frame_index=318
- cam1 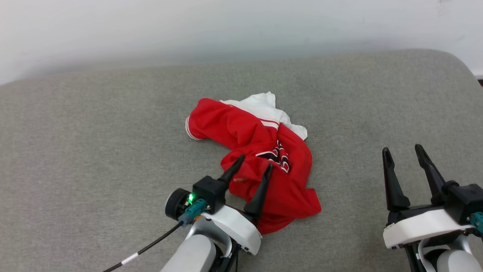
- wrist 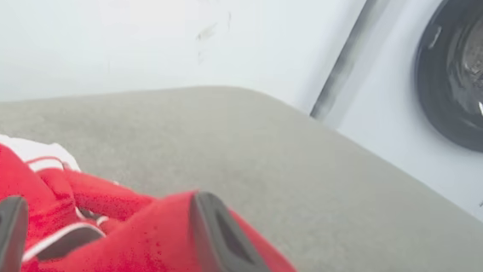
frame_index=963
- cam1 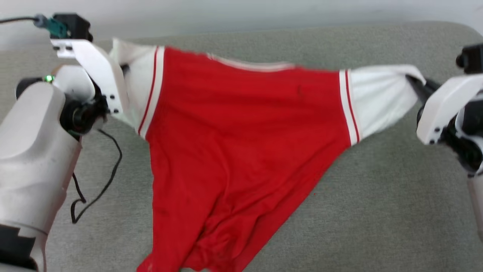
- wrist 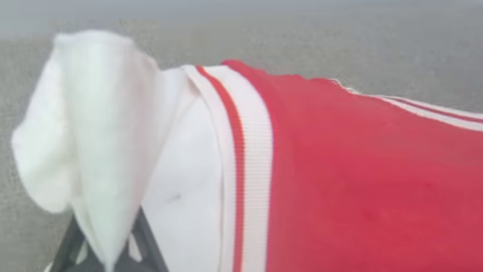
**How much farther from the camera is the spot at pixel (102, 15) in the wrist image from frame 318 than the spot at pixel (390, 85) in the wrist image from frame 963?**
25 centimeters.

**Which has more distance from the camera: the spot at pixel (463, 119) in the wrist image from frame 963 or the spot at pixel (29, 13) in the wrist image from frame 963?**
The spot at pixel (29, 13) in the wrist image from frame 963.

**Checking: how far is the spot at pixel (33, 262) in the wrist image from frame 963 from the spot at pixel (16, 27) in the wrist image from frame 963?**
34 centimeters.

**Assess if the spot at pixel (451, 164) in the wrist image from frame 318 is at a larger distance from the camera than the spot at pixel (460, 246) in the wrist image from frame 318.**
Yes.

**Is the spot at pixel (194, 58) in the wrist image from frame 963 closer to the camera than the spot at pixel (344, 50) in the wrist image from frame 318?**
Yes.

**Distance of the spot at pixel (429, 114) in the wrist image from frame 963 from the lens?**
36 centimeters.

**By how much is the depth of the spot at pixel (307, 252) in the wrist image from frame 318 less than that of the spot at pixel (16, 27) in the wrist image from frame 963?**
12 centimeters.

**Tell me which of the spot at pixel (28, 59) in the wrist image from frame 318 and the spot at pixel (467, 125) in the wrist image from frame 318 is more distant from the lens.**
The spot at pixel (467, 125) in the wrist image from frame 318.

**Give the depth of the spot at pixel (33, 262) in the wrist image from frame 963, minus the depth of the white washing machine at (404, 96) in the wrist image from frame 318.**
-95 centimeters.

